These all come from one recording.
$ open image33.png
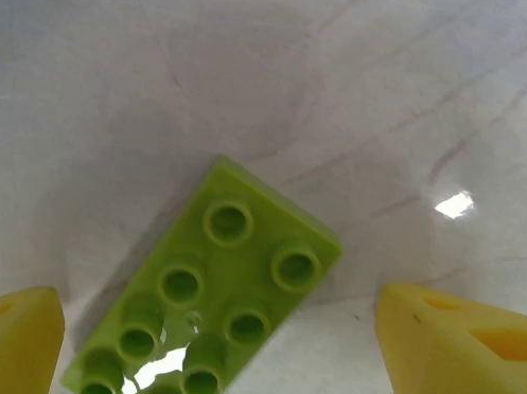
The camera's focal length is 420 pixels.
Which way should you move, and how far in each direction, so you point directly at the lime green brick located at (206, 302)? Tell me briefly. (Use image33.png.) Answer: 0.003 metres left and 0.006 metres up in the gripper's frame.
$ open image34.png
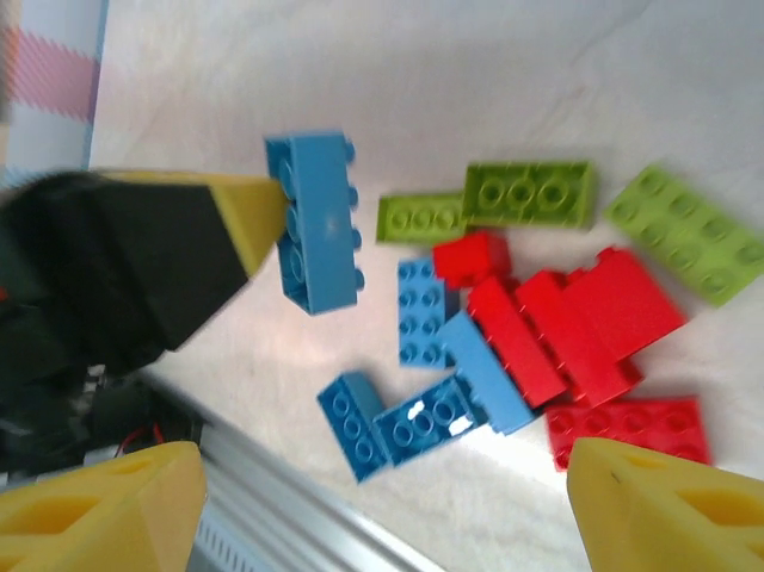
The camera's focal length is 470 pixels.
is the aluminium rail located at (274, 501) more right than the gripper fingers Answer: No
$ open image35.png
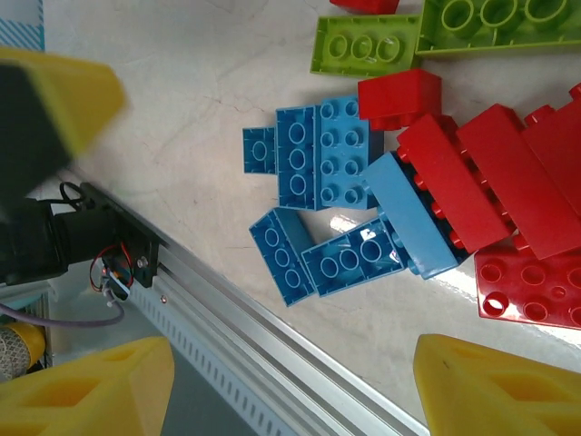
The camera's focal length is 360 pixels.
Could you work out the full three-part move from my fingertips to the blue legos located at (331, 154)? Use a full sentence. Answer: The fingertips need to go 0.025 metres right, 0.013 metres up and 0.139 metres forward.
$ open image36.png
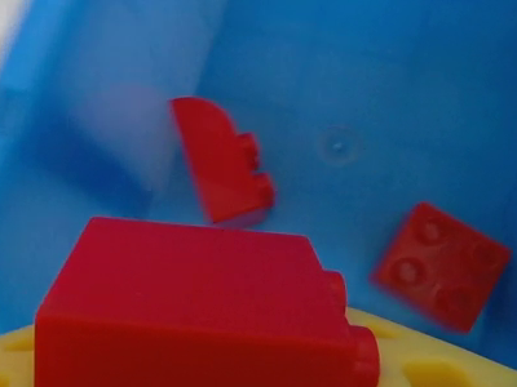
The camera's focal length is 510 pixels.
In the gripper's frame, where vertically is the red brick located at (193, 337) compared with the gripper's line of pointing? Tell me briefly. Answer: It's 0.030 metres up.
